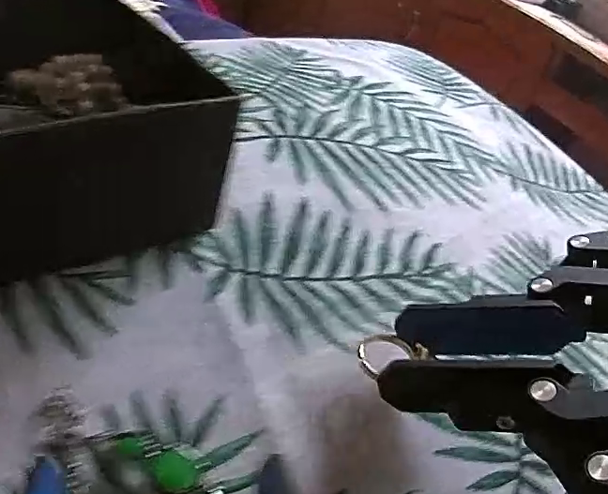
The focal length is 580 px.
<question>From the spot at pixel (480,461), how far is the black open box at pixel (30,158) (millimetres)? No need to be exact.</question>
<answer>162 mm</answer>
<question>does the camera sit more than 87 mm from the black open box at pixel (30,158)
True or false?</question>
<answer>true</answer>
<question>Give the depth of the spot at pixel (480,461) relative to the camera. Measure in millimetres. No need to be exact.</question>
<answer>171 mm</answer>
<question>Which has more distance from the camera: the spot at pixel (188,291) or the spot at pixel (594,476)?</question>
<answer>the spot at pixel (188,291)</answer>
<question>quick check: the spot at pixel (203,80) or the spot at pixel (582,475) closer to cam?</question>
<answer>the spot at pixel (582,475)</answer>
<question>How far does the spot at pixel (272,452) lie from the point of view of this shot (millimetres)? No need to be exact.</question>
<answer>151 mm</answer>
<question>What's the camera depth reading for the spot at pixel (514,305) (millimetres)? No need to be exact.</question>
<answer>167 mm</answer>
